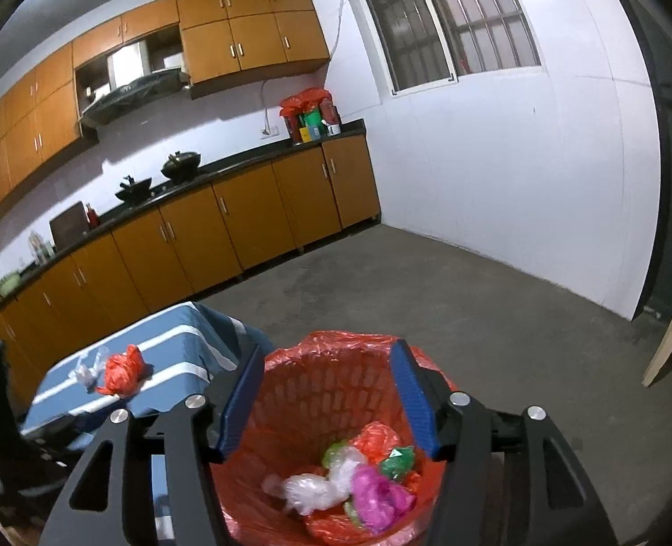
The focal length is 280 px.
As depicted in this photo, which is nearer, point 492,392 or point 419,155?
point 492,392

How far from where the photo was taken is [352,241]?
6.643 feet

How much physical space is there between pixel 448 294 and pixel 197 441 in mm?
1267

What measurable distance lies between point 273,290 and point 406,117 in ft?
4.459

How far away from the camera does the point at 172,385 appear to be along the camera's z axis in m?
0.336

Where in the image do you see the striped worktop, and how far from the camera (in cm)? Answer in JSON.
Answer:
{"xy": [173, 344], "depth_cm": 43.3}

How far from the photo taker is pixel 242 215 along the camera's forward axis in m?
1.705

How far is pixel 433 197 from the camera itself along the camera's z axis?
5.248ft

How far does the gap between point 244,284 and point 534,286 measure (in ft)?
5.699

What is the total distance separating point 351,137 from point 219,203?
41.67 inches

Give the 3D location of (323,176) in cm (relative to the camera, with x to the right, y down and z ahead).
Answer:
(-8.6, -68.6, 187.5)

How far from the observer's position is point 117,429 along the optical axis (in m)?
0.050

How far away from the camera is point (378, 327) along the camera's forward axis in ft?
3.685

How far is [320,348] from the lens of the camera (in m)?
0.352

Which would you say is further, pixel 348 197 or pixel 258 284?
pixel 348 197

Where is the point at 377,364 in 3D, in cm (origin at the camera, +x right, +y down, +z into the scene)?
(5.5, 12.0, 34.4)

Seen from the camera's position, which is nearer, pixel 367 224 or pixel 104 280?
pixel 104 280

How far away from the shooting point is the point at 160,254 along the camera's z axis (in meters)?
1.511

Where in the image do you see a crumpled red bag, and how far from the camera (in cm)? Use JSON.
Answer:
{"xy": [121, 375], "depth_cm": 31.3}

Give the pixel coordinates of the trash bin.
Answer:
(329, 456)
